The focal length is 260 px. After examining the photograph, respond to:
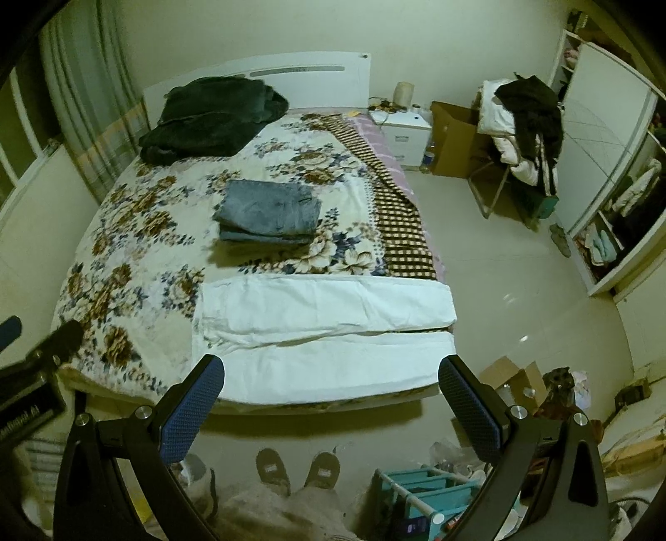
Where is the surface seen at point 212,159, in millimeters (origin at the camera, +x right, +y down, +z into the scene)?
(-683, -702, 1247)

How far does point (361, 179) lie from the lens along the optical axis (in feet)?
3.690

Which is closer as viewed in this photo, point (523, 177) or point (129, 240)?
point (129, 240)

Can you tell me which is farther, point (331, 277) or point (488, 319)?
point (488, 319)

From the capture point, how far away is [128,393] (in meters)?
0.633

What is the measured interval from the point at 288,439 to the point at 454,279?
51.26 inches

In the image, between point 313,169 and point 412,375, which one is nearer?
point 412,375

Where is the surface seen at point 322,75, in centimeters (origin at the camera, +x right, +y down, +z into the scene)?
(-5.8, -157.6, 149.9)

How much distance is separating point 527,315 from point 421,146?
153.8 cm

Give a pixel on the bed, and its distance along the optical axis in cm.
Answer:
(137,232), 94.8 cm

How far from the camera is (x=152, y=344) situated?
717 mm

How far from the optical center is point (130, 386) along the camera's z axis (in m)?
0.643

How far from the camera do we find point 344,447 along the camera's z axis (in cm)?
98.2

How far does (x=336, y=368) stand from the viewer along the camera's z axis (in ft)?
2.369

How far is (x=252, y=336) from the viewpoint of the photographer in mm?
751

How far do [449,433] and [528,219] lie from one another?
1.938m

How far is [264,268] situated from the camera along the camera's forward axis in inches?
34.05

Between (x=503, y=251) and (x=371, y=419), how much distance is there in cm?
151.8
